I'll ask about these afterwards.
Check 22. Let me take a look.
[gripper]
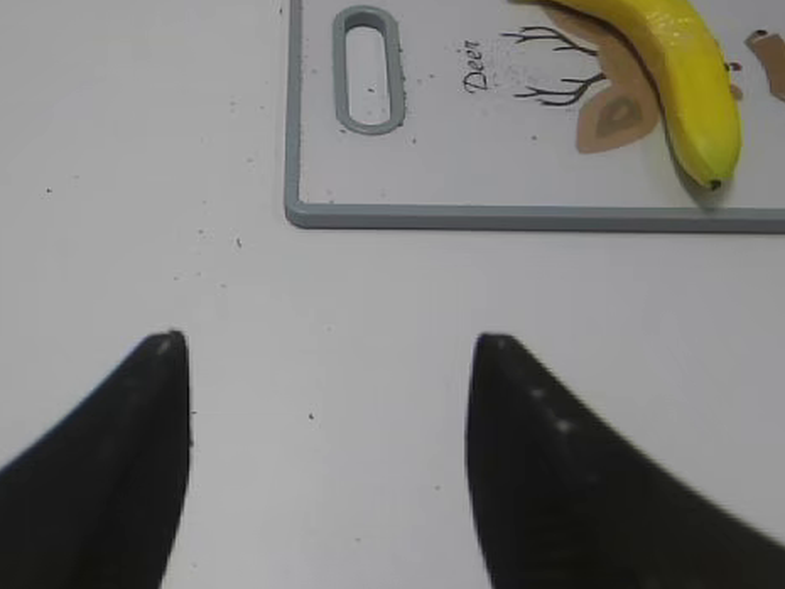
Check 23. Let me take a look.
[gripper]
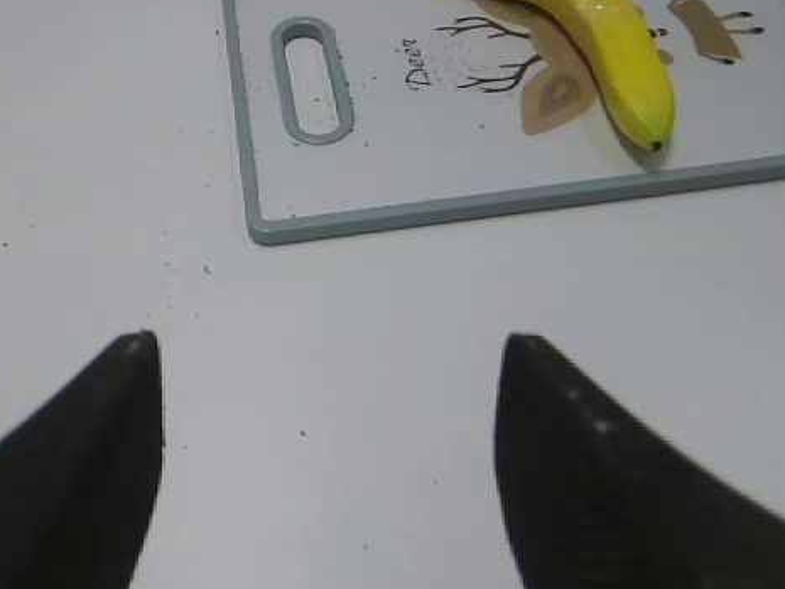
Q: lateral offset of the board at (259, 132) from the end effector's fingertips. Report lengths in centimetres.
3.5 centimeters to the left
